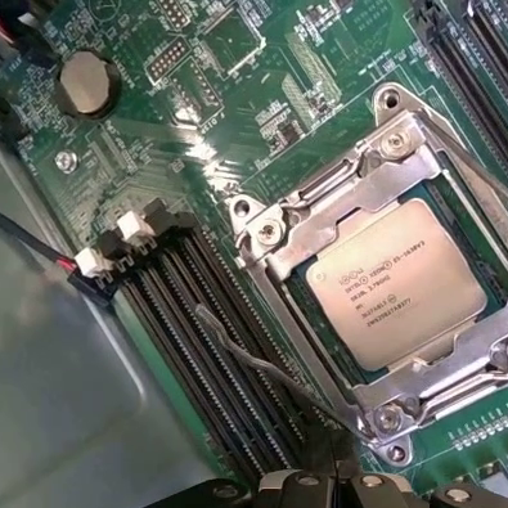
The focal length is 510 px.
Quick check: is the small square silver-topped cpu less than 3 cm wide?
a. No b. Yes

a

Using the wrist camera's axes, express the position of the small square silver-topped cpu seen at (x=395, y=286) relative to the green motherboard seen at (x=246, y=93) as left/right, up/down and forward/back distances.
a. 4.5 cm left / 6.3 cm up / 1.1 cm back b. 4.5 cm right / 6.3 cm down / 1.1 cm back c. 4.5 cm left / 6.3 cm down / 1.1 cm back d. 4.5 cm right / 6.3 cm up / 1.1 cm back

b

